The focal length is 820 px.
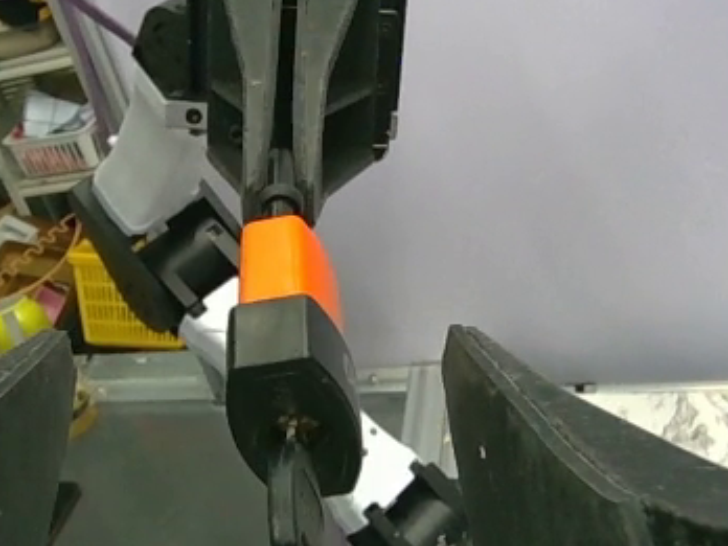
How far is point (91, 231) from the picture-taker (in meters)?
0.585

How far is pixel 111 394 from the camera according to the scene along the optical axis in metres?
0.976

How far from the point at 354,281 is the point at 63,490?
377mm

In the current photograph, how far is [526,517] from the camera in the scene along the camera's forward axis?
0.315 ft

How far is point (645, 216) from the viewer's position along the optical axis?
755 millimetres

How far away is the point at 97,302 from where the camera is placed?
197.3 centimetres

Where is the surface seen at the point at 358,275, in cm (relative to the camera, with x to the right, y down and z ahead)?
(-0.7, 0.2, 84.7)

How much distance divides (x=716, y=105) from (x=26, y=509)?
68.1cm

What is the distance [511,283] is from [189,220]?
363mm

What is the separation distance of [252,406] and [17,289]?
7.366 feet

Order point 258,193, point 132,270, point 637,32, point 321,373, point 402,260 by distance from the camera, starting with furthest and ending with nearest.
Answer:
point 402,260
point 637,32
point 132,270
point 258,193
point 321,373

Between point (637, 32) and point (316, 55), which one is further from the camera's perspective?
point (637, 32)

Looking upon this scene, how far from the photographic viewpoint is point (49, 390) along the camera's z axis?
12.5cm

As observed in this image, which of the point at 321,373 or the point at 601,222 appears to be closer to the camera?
the point at 321,373

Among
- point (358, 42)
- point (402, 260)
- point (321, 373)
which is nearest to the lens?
point (321, 373)

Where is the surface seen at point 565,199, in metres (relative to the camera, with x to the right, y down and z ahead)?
(0.180, -0.067, 0.757)

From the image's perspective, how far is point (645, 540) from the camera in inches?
2.55

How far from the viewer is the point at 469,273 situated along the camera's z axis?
2.701ft

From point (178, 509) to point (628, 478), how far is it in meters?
0.787

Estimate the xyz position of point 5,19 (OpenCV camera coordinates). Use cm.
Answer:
(-101.4, -71.5, 220.7)

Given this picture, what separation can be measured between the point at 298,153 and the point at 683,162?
58.9cm

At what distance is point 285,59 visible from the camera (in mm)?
228

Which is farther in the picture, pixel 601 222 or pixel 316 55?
pixel 601 222
